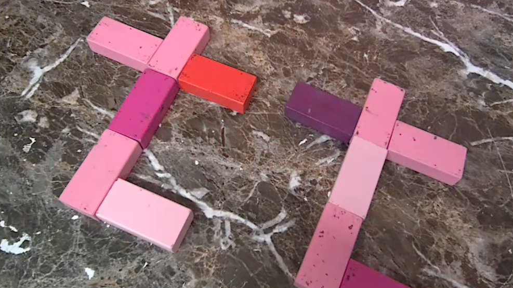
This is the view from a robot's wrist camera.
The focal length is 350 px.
I'm wondering whether the light pink block at column 422, row 152 is less wide than 0.57 inches.

no

For this image, determine the depth of the light pink block at column 422, row 152.

11.1 inches

Whats the length of the light pink block at column 422, row 152

2.4 inches

